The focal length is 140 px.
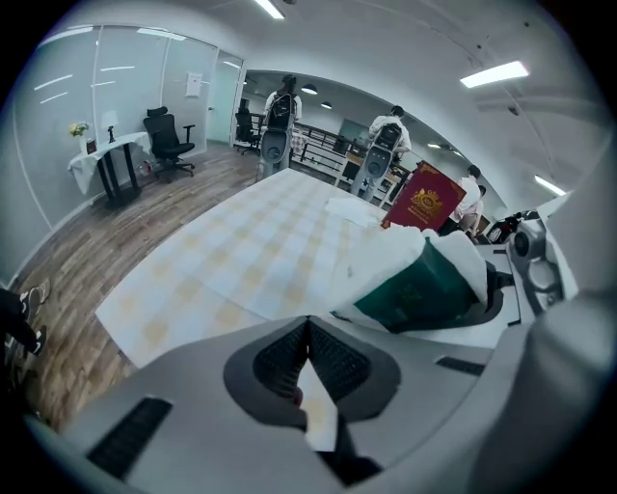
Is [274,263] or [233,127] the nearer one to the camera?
[274,263]

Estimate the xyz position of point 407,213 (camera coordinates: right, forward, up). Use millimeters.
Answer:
(344, 448, 116)

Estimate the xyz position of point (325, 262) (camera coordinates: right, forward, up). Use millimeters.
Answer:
(33, 297, -33)

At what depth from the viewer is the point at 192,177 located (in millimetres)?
1692

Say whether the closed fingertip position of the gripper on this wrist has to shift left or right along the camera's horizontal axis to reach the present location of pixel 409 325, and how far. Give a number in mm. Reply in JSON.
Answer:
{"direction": "right", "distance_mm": 75}

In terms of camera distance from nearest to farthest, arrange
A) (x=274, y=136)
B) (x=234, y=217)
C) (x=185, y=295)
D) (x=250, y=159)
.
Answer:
(x=185, y=295) < (x=234, y=217) < (x=274, y=136) < (x=250, y=159)

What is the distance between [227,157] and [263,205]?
123.78 inches

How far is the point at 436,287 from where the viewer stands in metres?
0.08

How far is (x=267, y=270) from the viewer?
240mm

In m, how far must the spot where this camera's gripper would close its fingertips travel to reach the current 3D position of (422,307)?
0.08

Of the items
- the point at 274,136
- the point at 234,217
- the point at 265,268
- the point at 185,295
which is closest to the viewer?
the point at 185,295

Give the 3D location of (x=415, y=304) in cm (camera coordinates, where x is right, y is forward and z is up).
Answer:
(8.0, 9.0, -4.3)

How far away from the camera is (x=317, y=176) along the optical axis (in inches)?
118.40

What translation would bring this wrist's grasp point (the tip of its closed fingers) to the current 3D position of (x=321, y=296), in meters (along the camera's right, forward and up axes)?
(0.013, 0.128, -0.031)

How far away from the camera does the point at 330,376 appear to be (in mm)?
75

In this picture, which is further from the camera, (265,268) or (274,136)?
(274,136)

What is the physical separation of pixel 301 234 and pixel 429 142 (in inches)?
236.19

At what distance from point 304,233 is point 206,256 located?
209 millimetres

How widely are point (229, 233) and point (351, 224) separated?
350mm

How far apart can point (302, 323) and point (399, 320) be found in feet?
0.26

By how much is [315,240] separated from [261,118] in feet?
13.36

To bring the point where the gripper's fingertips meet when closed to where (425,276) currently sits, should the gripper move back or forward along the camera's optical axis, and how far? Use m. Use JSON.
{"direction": "back", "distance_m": 0.028}

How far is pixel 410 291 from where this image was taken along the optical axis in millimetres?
89

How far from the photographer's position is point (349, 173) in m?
2.67

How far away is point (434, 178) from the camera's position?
0.35m

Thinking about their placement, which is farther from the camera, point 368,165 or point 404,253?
point 368,165

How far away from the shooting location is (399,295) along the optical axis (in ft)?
0.30
